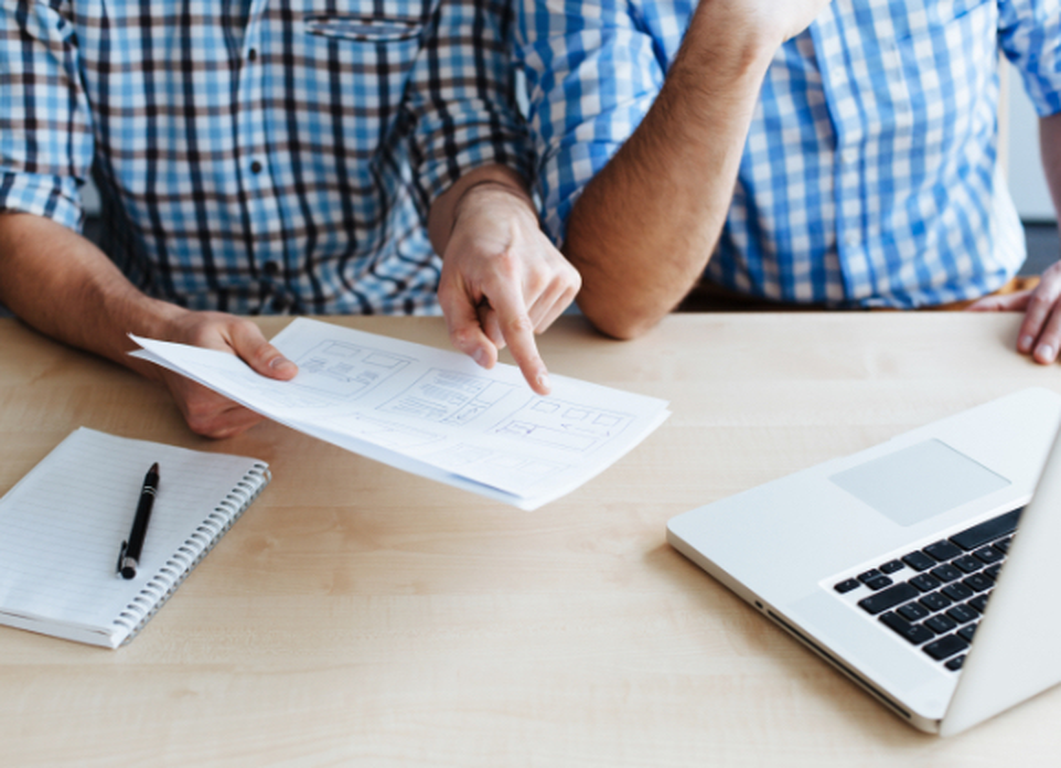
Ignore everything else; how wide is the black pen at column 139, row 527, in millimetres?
9 millimetres
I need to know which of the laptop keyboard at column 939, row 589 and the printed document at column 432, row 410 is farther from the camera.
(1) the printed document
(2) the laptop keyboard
(1)
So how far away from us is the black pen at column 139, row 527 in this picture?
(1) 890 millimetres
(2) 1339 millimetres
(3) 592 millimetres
(1)
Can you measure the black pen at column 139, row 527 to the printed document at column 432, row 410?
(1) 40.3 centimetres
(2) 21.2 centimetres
(2)
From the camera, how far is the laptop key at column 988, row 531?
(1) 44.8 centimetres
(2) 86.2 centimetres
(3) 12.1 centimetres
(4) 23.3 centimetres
(2)
